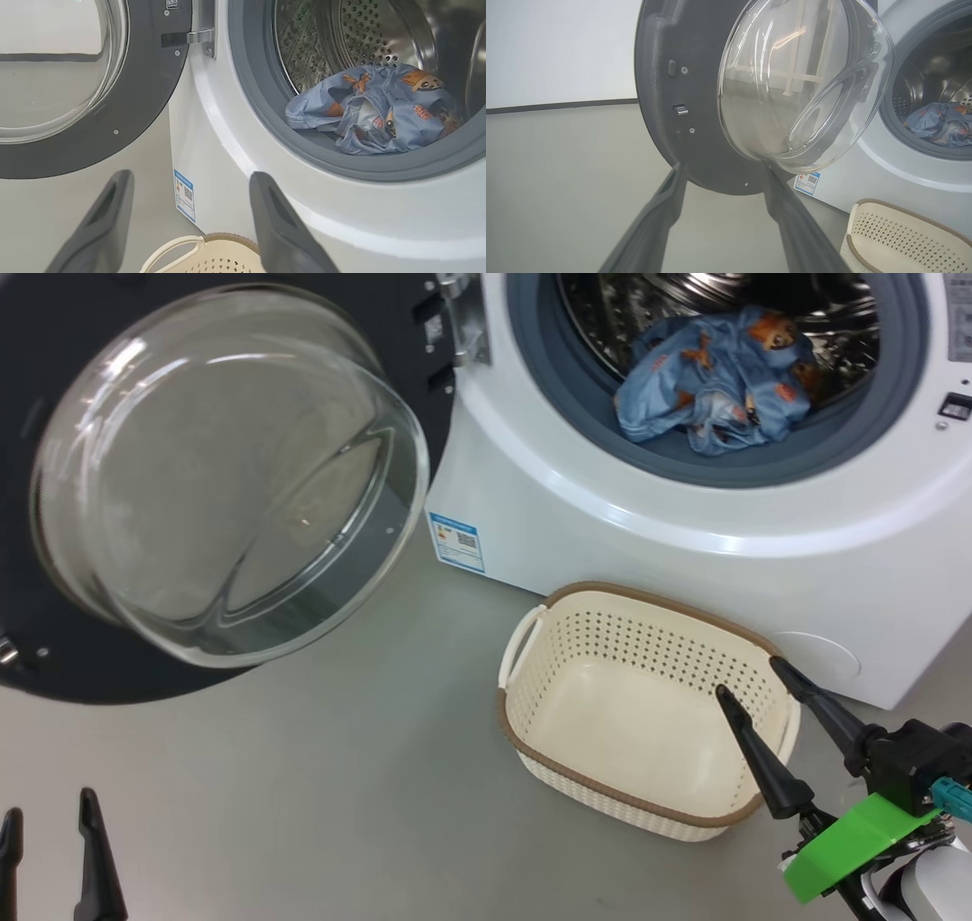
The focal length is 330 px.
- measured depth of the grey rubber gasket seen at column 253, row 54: 47.2 cm
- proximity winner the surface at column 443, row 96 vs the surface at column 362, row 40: the surface at column 443, row 96
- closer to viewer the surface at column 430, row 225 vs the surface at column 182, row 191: the surface at column 430, row 225
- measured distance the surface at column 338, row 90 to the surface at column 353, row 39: 35.7 cm
